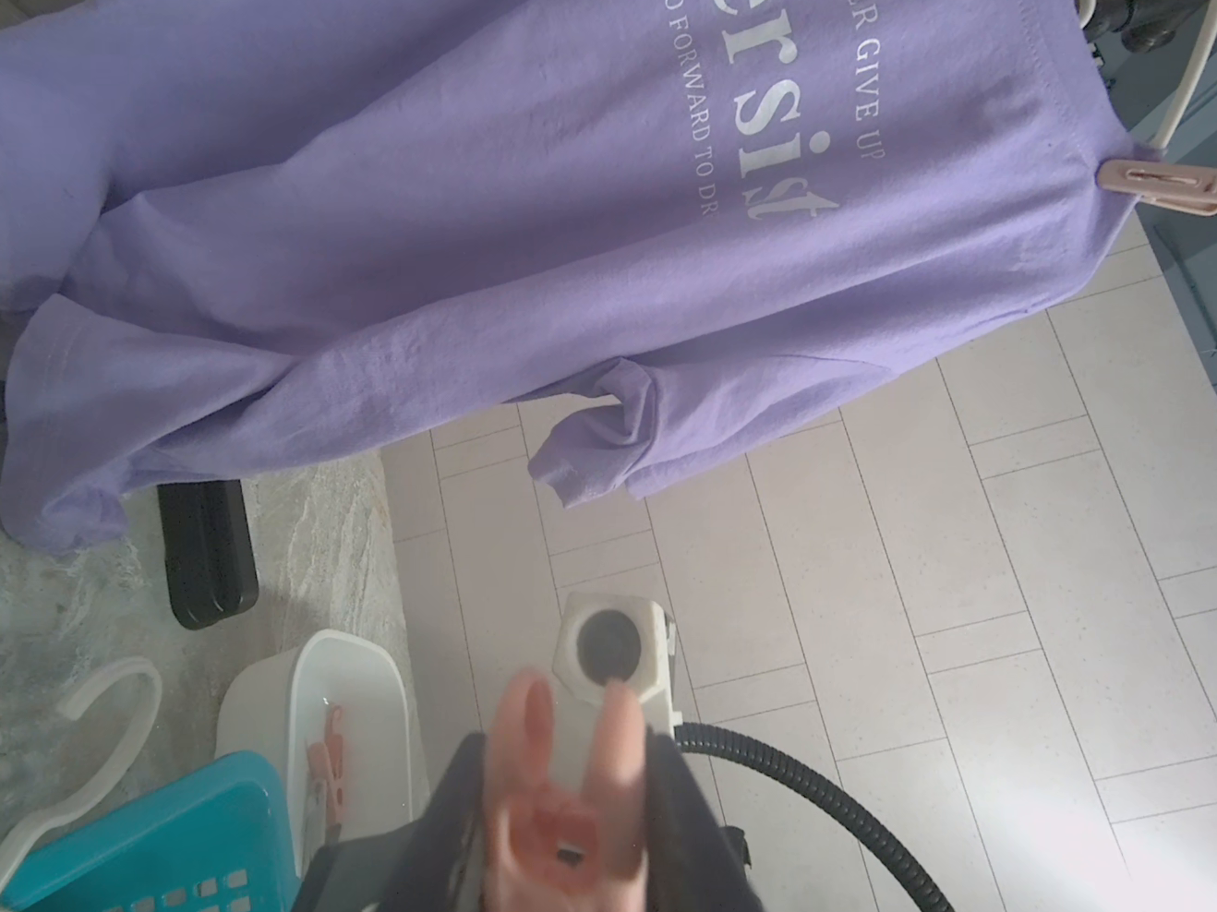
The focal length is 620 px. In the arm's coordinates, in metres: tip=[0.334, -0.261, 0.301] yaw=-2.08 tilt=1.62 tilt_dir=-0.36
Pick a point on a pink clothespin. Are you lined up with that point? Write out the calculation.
Pink clothespin: pixel (561, 816)
Going straight down, the gripper lands at: (568, 749)
Error right in the image: about -0.004 m
Error up in the image: about -0.015 m
Image right, in the arm's axes = (cos(yaw), sin(yaw)) = (cos(-2.08), sin(-2.08)) = (-0.487, -0.873)
Image up, in the arm's axes = (-sin(yaw), cos(yaw)) = (0.873, -0.487)
Move = error right * image right + error up * image up = -0.004 * (-0.487, -0.873) + (-0.015) * (0.873, -0.487) = (-0.011, 0.011) m
New position = tip + move = (0.334, -0.261) + (-0.011, 0.011) = (0.323, -0.250) m
Distance to move = sqrt((-0.011)^2 + 0.011^2) = 0.016 m
Lined up (within 0.02 m)? 0.016 < 0.02, so yes
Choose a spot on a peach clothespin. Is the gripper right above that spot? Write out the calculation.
Peach clothespin: pixel (1203, 190)
Going straight down, the gripper lands at: (568, 749)
Error right in the image: about 0.031 m
Error up in the image: about 0.253 m
Image right, in the arm's axes = (cos(yaw), sin(yaw)) = (cos(-2.08), sin(-2.08)) = (-0.487, -0.873)
Image up, in the arm's axes = (-sin(yaw), cos(yaw)) = (0.873, -0.487)
Move = error right * image right + error up * image up = 0.031 * (-0.487, -0.873) + 0.253 * (0.873, -0.487) = (0.206, -0.150) m
New position = tip + move = (0.334, -0.261) + (0.206, -0.150) = (0.540, -0.411) m
Distance to move = sqrt(0.206^2 + (-0.150)^2) = 0.255 m
Lined up (within 0.02 m)? 0.255 >= 0.02, so no
